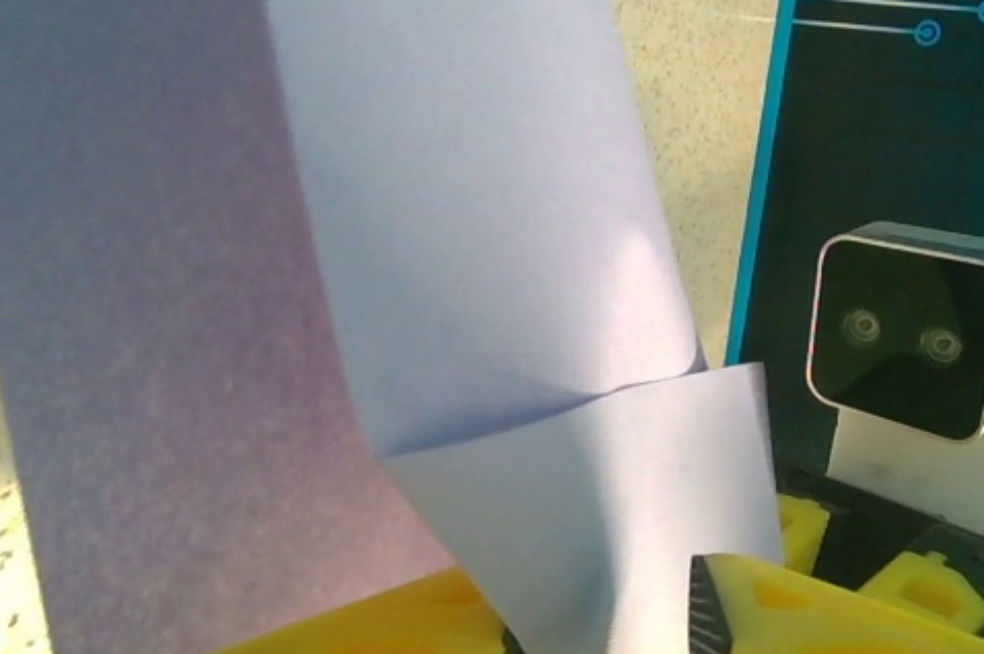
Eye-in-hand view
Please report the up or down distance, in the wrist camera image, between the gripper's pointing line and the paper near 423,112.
Nudge it 5.4 cm up.
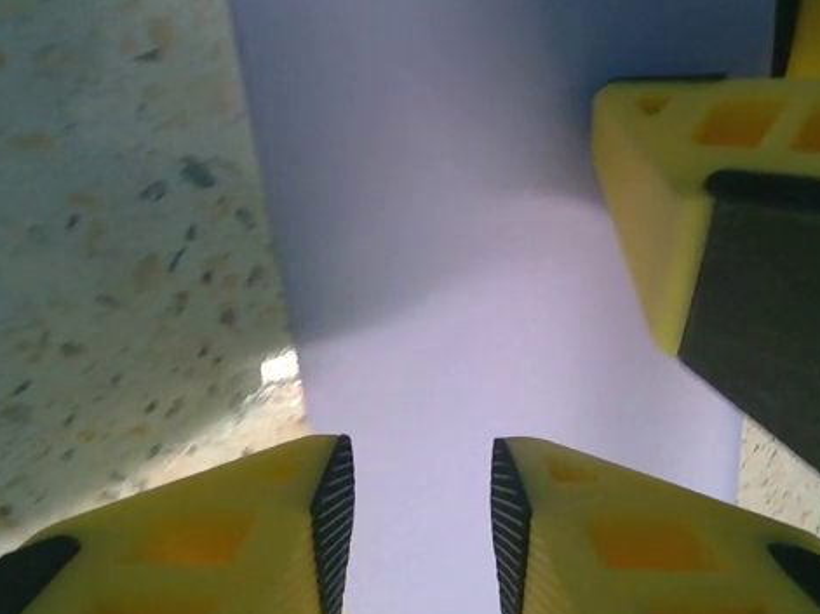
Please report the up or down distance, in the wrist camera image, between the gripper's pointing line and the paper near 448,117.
Nudge it 3.8 cm up.
